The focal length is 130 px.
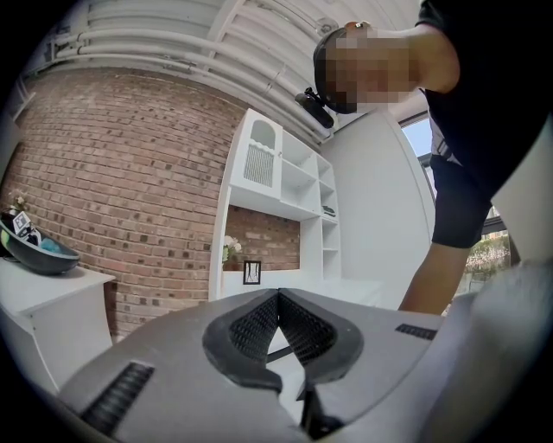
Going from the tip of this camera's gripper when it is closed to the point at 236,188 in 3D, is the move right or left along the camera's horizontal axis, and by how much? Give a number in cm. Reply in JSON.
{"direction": "left", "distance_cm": 22.2}

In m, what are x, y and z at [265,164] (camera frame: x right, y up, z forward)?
(-0.074, 0.355, 0.769)

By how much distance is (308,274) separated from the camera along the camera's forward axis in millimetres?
1045

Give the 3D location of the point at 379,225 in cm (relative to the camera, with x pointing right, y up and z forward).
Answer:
(103.8, -3.6, 112.8)

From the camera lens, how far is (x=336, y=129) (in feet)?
4.875

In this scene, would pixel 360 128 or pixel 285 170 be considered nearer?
pixel 285 170

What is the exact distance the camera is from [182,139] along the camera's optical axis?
0.768 metres

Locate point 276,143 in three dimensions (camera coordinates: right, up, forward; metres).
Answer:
(-0.005, 0.575, 0.867)

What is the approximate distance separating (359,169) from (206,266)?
1854 millimetres

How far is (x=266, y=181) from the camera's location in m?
0.748

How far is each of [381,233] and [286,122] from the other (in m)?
1.786

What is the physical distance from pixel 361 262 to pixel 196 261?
58.61 inches

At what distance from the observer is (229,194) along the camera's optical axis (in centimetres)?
60.9

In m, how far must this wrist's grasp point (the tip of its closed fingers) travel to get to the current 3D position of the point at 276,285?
0.930

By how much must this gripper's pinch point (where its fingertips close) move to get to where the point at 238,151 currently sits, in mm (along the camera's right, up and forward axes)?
(-225, 447, 555)

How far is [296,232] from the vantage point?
50.88 inches

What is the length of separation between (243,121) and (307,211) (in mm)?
806

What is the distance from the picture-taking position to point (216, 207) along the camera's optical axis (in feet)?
2.851

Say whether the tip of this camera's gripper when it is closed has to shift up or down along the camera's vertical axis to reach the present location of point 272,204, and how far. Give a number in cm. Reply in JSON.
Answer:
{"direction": "up", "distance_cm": 16.9}

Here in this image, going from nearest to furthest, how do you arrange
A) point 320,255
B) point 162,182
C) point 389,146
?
1. point 162,182
2. point 320,255
3. point 389,146

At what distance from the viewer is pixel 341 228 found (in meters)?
1.466

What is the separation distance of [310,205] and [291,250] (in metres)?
0.454

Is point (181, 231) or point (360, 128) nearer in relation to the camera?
point (181, 231)

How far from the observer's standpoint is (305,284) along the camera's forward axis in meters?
1.054

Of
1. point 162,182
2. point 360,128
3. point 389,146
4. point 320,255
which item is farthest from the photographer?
point 360,128

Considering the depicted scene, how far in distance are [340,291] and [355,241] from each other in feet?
1.825

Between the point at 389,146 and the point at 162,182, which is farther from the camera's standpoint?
the point at 389,146
